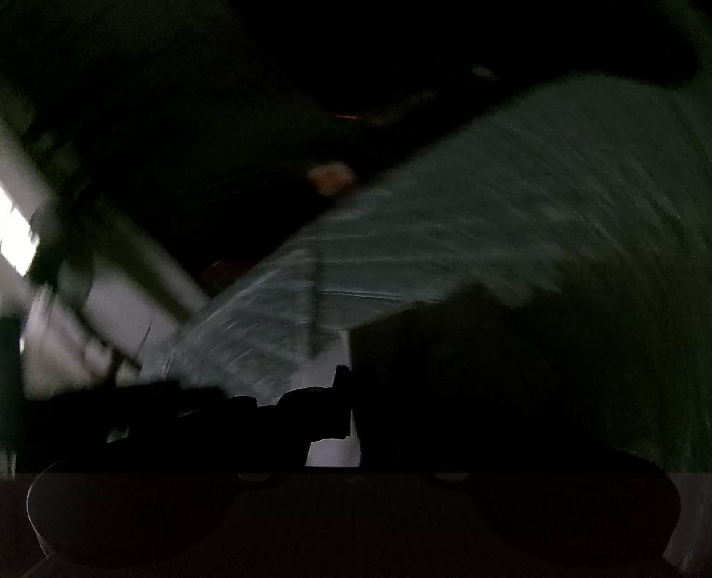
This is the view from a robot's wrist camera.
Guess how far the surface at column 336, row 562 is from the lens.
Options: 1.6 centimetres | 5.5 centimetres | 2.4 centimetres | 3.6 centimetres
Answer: 3.6 centimetres
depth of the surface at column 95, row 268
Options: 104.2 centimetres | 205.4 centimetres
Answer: 104.2 centimetres
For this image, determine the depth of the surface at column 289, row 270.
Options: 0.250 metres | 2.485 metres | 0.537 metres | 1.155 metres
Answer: 0.537 metres
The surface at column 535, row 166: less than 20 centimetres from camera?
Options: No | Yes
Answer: No
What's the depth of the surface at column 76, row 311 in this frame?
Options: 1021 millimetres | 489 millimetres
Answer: 1021 millimetres
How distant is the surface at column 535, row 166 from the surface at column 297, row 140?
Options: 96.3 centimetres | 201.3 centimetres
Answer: 96.3 centimetres
